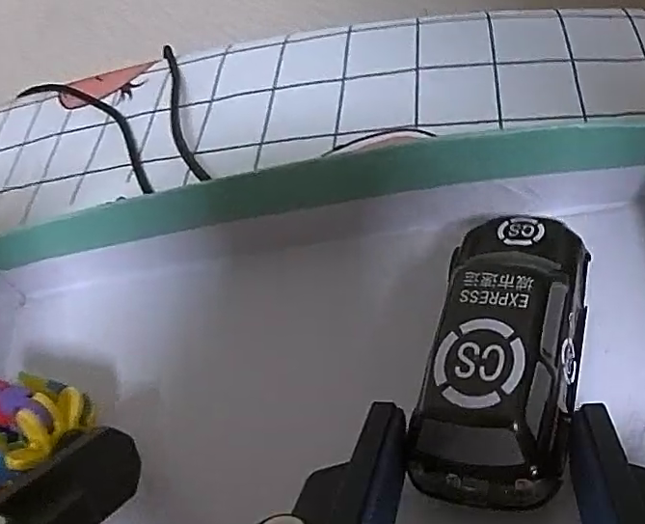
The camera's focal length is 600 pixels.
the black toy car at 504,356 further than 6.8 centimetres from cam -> yes
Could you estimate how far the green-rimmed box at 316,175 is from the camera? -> 15.8 centimetres
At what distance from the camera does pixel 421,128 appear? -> 19.5 centimetres
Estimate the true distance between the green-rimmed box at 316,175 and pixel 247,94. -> 9.1 centimetres
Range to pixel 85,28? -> 34.0 centimetres
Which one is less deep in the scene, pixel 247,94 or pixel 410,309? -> pixel 410,309
